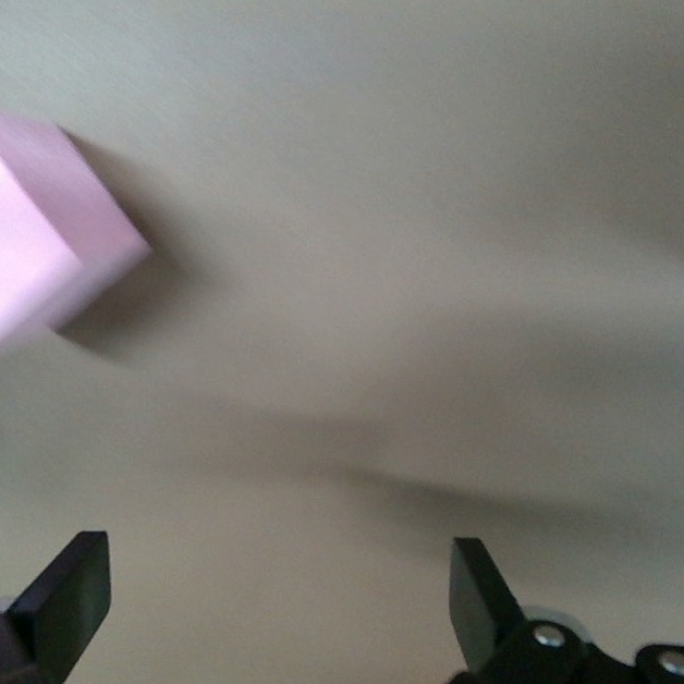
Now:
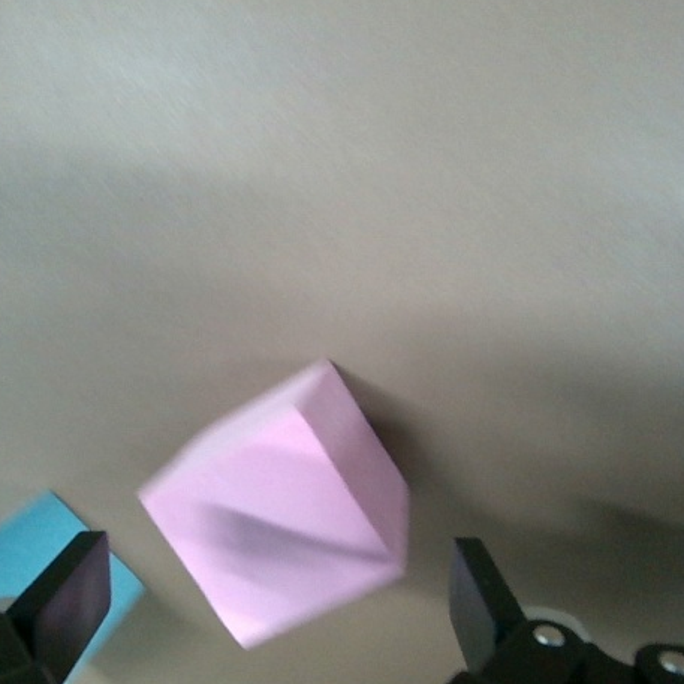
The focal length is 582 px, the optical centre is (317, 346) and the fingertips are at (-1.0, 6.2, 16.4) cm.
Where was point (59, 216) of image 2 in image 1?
out of view
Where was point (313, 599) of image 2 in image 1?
[4, 296]
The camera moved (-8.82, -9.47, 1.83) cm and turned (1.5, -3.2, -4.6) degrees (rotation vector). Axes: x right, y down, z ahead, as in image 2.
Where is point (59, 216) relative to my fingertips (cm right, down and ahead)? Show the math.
Match in image 1: out of view, so can't triangulate
Depth ≈ 23.2 cm
Right of the camera = (x - centre x) * depth / focal length = (59 - 317) * 23.2 / 582 = -10.3 cm
Down from the camera = (y - centre y) * depth / focal length = (216 - 346) * 23.2 / 582 = -5.2 cm
Offset = (right, down, depth) - fingertips = (-10.3, -5.2, 23.2) - (-1.0, 6.2, 16.4) = (-9.3, -11.4, 6.8) cm
If I closed now, would that point be between the fingertips? no
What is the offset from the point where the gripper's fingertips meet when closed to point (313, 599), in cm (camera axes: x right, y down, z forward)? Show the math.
Match in image 1: (4, 296)
Lens distortion: small
Corrected for the turn = (4, 296) rotated by (-1.5, 3.2, 4.6) degrees = (50, 290)
Disparity in y = 290 - 599 = -309 px
Pixels from centre = 290 - 346 = -56 px
Depth = (focal length * move down - pixels from centre * move ahead) / disparity = (582 * (-9.47) - (-56) * 1.83) / (-309) = (-5511.54 - (-102.48)) / (-309) = -5409.06 / (-309) = 17.5 cm
Right of the camera = (x - centre x) * depth / focal length = (313 - 317) * 17.5 / 582 = -0.1 cm
Down from the camera = (y - centre y) * depth / focal length = (599 - 346) * 17.5 / 582 = 7.6 cm
Offset = (right, down, depth) - fingertips = (-0.1, 7.6, 17.5) - (-1.0, 6.2, 16.4) = (0.9, 1.4, 1.1) cm
If I closed now, would that point be between the fingertips? maybe
